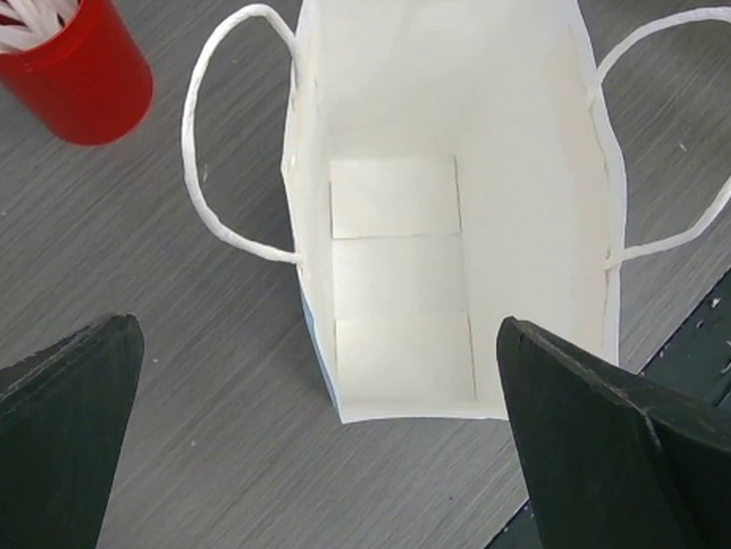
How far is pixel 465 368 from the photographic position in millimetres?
514

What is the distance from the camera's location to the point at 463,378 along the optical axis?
513 mm

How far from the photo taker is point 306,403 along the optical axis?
1.648ft

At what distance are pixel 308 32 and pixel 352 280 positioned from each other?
0.272 m

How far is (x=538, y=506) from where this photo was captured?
12.6 centimetres

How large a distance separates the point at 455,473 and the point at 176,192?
0.327 m

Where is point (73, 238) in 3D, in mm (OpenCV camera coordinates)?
(-249, -30, 515)

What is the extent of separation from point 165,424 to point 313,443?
11.9 cm

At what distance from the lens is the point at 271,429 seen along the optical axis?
1.633 ft

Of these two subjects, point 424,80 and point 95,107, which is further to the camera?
point 95,107

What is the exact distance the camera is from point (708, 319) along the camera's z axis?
53.2cm

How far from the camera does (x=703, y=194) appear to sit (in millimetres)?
552

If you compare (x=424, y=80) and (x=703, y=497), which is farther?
(x=424, y=80)

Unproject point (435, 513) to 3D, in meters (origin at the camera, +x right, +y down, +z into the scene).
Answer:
(0.054, 0.185, 0.493)

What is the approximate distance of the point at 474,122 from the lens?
17.99 inches

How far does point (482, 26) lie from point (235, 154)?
0.273 meters

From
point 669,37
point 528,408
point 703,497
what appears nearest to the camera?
point 703,497

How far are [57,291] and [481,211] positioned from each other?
35.6 cm

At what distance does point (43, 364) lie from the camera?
0.105 meters

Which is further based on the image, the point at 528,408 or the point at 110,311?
the point at 110,311

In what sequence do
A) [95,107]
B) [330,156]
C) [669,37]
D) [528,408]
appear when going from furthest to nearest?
[669,37] > [330,156] > [95,107] > [528,408]

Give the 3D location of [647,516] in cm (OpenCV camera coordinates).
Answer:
(3.7, 3.2, 8.4)

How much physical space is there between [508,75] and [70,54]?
289 mm
